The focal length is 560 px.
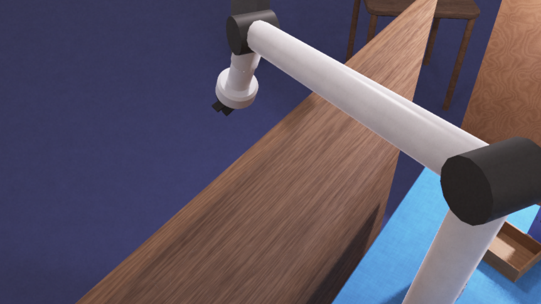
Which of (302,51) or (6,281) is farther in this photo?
(6,281)

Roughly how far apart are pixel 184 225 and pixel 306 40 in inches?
95.63

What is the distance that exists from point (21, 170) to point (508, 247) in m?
1.67

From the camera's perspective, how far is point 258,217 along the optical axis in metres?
0.69

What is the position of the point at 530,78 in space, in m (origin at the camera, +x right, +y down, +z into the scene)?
(0.614, -0.173, 1.329)

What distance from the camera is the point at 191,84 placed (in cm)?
250.3

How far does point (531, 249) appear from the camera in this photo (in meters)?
1.01

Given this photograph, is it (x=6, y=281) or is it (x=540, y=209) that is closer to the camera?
(x=540, y=209)

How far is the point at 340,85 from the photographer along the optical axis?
0.61m

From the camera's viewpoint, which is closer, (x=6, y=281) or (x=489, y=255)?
(x=489, y=255)

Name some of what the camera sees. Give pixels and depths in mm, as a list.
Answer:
- tray (513,252): 1007 mm

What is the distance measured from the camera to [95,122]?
88.89 inches

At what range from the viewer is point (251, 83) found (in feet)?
3.13

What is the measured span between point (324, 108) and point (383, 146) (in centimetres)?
39.0

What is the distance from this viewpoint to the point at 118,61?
8.619 ft

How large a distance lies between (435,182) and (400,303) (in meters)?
0.32

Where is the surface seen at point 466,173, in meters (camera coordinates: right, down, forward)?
(0.153, 0.017, 0.440)

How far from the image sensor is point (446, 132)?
0.49 meters
